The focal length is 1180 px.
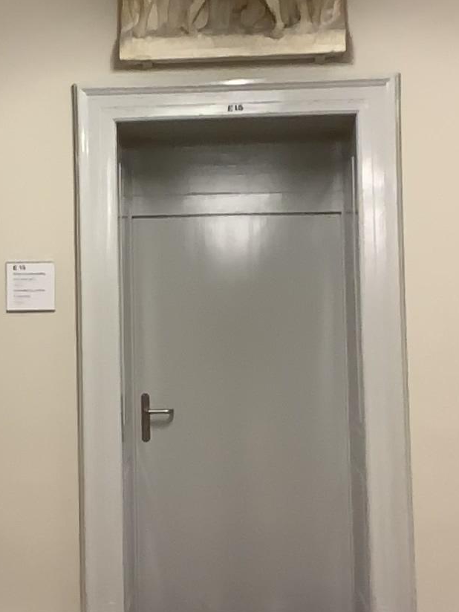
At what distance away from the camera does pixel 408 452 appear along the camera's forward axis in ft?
16.5

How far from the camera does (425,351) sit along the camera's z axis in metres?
5.02

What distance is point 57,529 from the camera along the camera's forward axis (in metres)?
5.04

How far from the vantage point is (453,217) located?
5.01m
